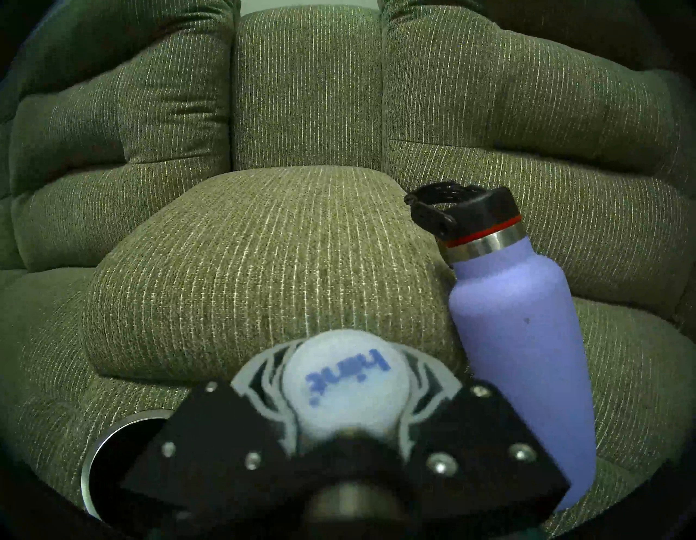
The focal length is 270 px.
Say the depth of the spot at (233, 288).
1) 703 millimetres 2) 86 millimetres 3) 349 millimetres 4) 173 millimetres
4) 173 millimetres

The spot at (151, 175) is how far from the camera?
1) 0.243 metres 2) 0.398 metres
2) 0.398 metres

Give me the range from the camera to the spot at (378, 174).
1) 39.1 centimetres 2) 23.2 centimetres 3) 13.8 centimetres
1) 39.1 centimetres

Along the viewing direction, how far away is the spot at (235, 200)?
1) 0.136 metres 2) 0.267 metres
2) 0.267 metres

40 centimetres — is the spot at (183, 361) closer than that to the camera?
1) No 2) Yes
2) Yes

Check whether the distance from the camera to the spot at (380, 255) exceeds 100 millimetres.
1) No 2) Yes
2) Yes

